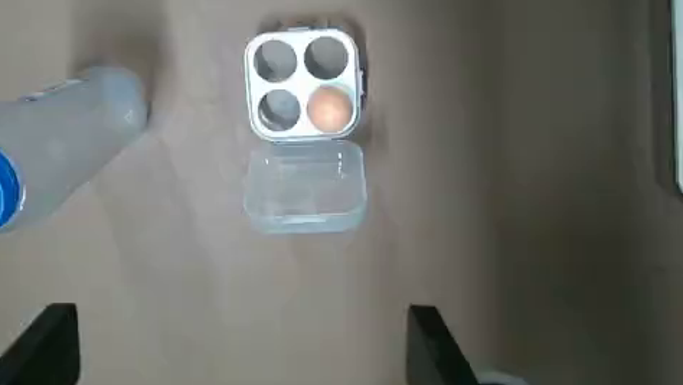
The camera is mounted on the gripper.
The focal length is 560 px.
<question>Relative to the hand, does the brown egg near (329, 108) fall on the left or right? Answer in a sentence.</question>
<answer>To reach the brown egg near (329, 108), the hand has to go right.</answer>
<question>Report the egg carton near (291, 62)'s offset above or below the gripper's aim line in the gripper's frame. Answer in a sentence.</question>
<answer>For the arm to point straight at the egg carton near (291, 62), its up/down shift in the end effector's frame is 68 millimetres up.</answer>
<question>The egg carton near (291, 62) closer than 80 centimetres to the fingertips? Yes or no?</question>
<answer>Yes.</answer>
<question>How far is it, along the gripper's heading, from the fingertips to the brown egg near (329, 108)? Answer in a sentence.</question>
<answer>Counting only the direction the gripper points, the brown egg near (329, 108) is ahead of the jaw tips by 361 millimetres.</answer>
